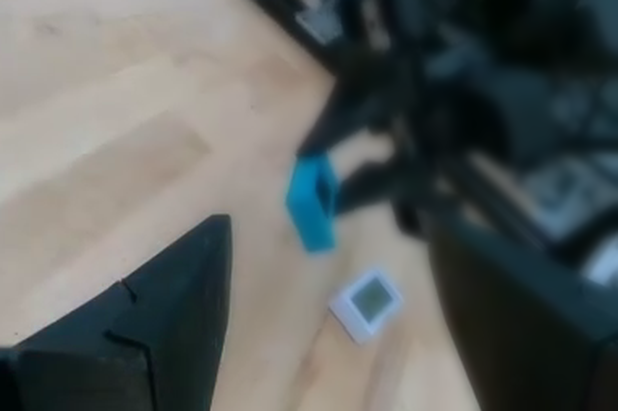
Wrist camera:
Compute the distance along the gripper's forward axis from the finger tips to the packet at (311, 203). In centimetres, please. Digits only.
14.0
